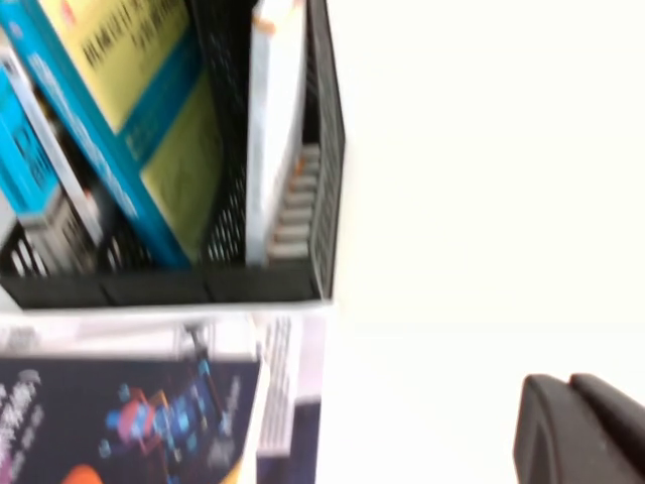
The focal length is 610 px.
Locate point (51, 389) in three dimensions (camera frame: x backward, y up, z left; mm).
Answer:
(-394, -86, 172)

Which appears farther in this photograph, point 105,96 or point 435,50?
point 435,50

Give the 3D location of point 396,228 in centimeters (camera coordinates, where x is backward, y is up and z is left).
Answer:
(-54.4, 2.4, -6.8)

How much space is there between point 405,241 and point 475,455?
195 mm

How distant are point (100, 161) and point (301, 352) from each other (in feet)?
0.641

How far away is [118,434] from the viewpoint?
1.207 feet

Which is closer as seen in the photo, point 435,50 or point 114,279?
point 114,279

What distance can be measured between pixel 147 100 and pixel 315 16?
14.5cm

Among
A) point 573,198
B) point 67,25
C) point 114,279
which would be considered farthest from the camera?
point 573,198

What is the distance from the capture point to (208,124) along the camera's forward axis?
1.864ft

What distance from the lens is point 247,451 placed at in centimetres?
35.3

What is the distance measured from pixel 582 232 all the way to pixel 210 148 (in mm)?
335

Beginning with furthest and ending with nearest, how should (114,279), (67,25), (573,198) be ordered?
(573,198), (114,279), (67,25)

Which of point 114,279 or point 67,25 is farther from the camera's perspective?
point 114,279

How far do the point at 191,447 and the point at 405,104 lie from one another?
39.3 cm

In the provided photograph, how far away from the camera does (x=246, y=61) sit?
509 mm

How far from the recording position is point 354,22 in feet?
1.784

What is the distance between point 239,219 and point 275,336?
0.112m

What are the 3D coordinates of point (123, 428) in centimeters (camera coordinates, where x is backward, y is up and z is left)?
(-37.0, -10.4, 11.9)

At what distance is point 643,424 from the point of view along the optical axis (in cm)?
9.4

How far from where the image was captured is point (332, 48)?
0.552m

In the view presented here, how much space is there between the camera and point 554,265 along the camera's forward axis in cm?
49.2

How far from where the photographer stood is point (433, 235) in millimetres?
532
